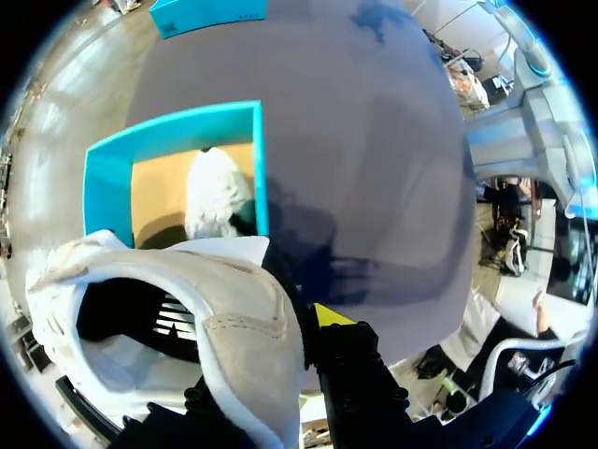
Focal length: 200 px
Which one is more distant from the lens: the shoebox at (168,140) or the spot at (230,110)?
the shoebox at (168,140)
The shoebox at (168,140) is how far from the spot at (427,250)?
586 mm
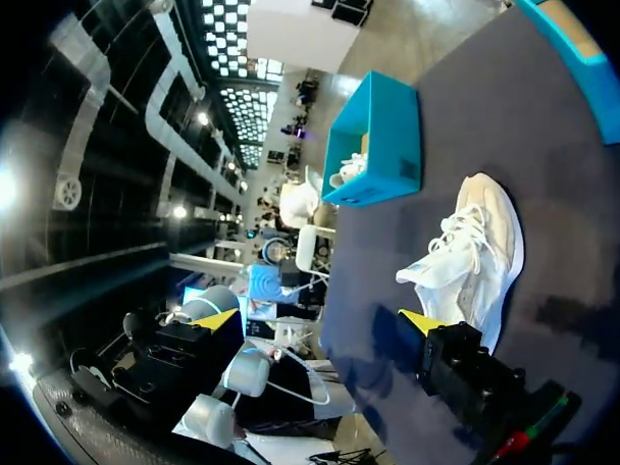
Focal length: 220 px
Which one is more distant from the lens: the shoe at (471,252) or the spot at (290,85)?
the spot at (290,85)
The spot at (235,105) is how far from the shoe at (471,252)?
8541 mm
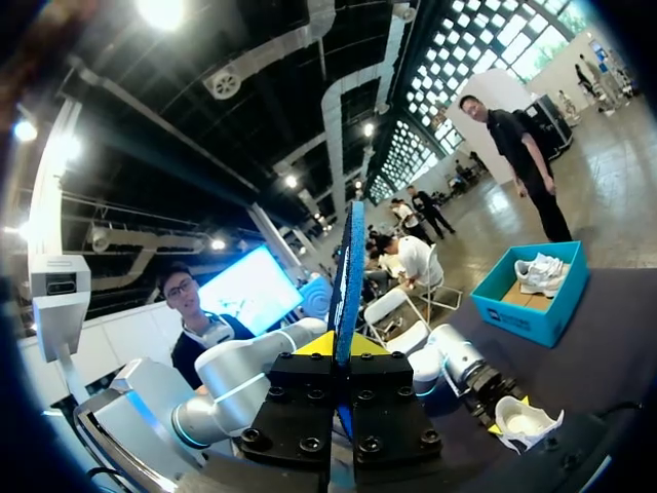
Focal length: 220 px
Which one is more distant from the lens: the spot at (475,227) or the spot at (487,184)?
the spot at (487,184)
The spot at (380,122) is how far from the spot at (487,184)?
4329 mm
